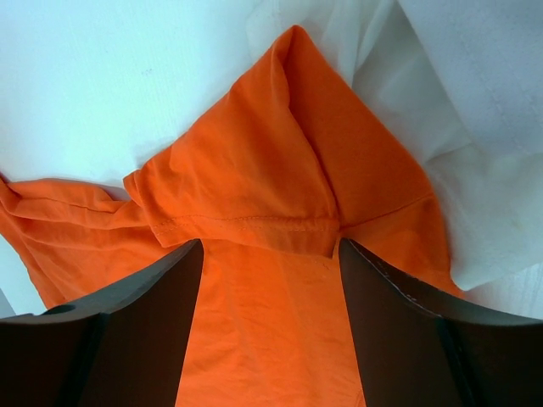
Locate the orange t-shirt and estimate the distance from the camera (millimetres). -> (263, 339), 256 mm
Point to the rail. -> I can't see the rail here.
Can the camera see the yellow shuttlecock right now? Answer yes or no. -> No.
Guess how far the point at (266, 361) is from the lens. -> 267 mm.
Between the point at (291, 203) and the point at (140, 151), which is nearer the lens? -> The point at (291, 203) is closest.
